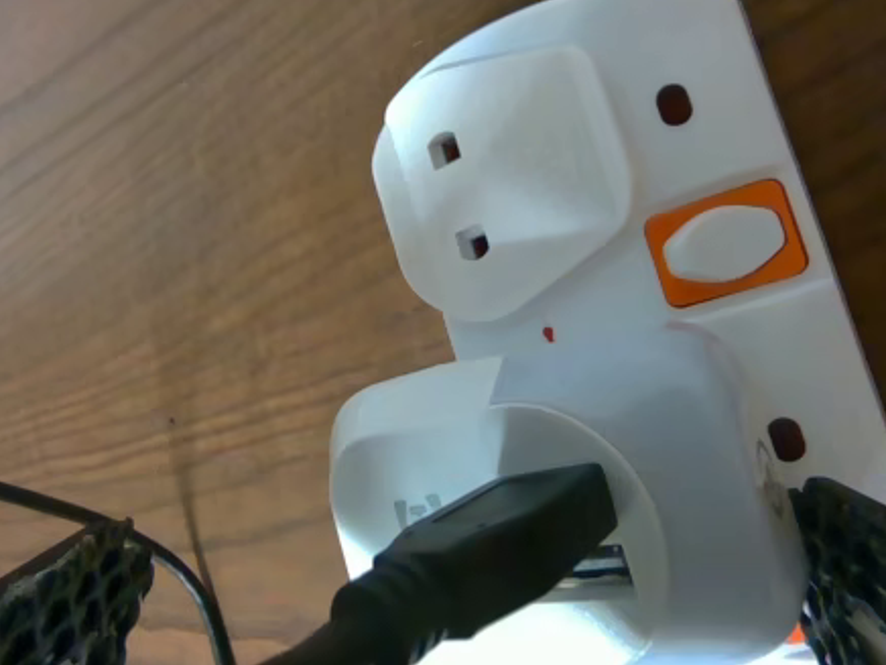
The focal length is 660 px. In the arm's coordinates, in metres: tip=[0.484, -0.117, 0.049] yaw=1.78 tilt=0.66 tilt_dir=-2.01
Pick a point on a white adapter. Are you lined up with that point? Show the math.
White adapter: at (594, 198)
Going straight down, the gripper lands at: (578, 465)
Error right in the picture ≈ 0.014 m
Error up in the picture ≈ 0.054 m
Picture right, in the arm's axes = (cos(yaw), sin(yaw)) = (cos(1.78), sin(1.78)) = (-0.208, 0.978)
Picture up, in the arm's axes = (-sin(yaw), cos(yaw)) = (-0.978, -0.208)
Move = error right * picture right + error up * picture up = 0.014 * (-0.208, 0.978) + 0.054 * (-0.978, -0.208) = (-0.056, 0.002) m
Target = tip + move = (0.484, -0.117) + (-0.056, 0.002) = (0.428, -0.115) m
Distance to move = sqrt((-0.056)^2 + 0.002^2) = 0.056 m
Lined up (within 0.02 m)? 0.056 >= 0.02, so no
